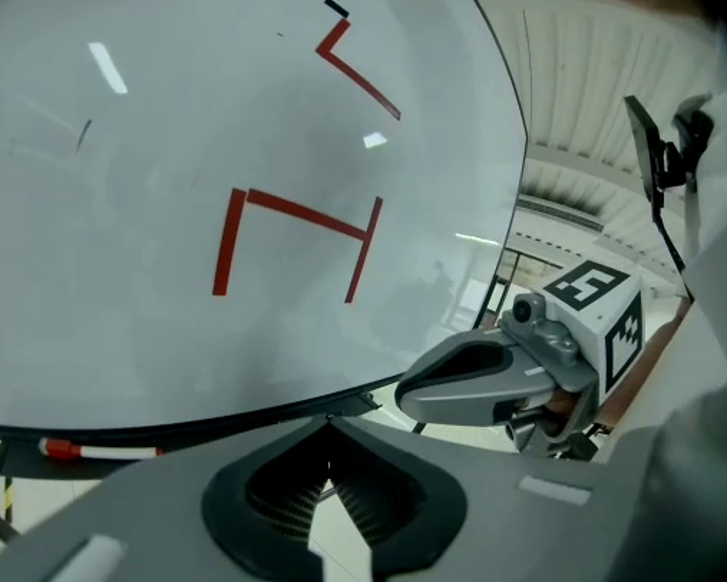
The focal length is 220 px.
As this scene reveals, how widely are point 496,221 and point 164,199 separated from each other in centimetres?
70.9

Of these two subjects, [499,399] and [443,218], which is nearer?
[499,399]

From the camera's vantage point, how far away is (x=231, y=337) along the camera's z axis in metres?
0.160

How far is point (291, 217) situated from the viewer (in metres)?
0.170

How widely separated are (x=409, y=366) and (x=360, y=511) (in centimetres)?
40.6

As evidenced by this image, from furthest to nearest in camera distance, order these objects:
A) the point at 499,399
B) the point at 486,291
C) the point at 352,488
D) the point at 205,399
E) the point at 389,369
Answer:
the point at 486,291, the point at 389,369, the point at 205,399, the point at 499,399, the point at 352,488

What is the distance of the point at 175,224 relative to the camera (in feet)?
0.357

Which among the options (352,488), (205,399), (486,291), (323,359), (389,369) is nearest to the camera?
(352,488)

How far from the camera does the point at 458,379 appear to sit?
0.138 metres

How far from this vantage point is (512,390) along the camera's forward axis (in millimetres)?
117

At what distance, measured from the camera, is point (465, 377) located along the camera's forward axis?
0.452ft

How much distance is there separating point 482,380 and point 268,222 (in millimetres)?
192

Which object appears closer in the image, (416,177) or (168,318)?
(168,318)

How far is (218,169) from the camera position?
119 millimetres

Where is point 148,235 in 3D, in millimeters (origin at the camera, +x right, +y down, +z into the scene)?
(-134, -40, 97)

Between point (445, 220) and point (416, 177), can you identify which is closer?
point (416, 177)

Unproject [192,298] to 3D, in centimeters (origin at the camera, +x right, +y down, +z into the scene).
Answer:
(-12.4, 0.3, 12.9)

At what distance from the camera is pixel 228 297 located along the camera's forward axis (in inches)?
5.90

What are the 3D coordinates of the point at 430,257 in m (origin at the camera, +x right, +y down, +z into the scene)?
(0.111, -0.056, 0.358)

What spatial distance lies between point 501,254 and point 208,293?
85.4 centimetres

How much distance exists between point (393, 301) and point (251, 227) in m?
0.223

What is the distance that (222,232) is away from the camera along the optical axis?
0.134m

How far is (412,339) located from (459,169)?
12.37 inches
